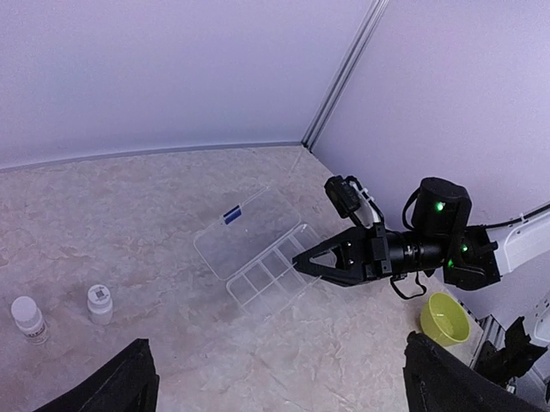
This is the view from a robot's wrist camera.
* **depth to the bottle at (100, 302):** 27.1 centimeters.
* **depth to the cap at (26, 312):** 21.4 centimeters.
* **the cap at (26, 312) left or right of hand:** Left.
* **the bottle at (100, 302) side relative to gripper (left/right):** Left.
